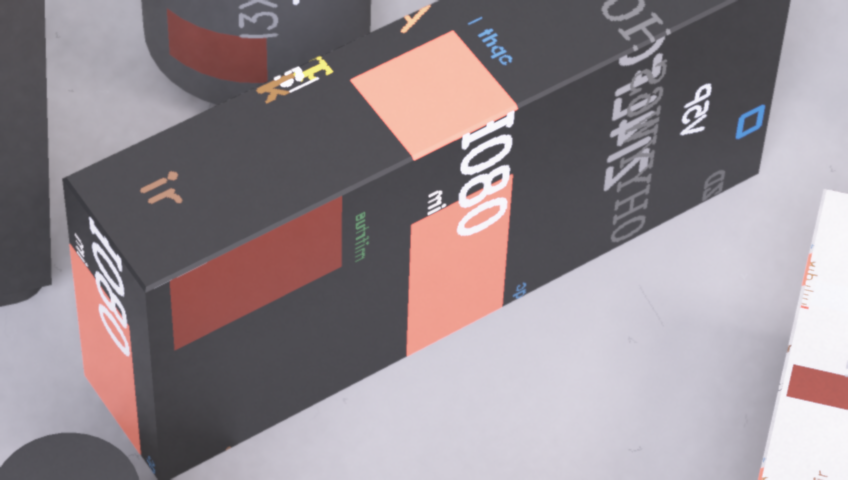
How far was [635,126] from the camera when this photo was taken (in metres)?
0.75

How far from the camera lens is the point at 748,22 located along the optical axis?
74.3cm

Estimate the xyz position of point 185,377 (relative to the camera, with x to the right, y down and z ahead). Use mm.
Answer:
(-56, 32, 711)

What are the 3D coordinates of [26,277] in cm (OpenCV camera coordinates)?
(-10.0, 0.9, 75.6)

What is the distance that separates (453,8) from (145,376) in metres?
0.12

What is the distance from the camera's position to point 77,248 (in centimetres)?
71.0

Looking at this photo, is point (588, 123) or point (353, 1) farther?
point (353, 1)

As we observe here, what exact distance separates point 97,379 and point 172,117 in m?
0.09

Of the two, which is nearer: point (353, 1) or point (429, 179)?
point (429, 179)

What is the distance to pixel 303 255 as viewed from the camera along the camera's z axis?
70.2 centimetres

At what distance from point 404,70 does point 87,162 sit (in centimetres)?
12.2

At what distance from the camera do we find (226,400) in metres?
0.73

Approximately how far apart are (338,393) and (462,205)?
6.4 cm

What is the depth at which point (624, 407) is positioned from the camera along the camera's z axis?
2.486 ft

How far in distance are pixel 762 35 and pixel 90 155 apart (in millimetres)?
183

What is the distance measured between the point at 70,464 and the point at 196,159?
116 millimetres

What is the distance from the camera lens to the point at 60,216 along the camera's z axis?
0.79 m

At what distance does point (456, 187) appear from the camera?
28.33 inches

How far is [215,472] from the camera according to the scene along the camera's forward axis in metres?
0.74

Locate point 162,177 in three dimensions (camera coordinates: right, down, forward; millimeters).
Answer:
(-60, -14, 694)

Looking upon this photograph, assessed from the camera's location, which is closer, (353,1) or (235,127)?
(235,127)
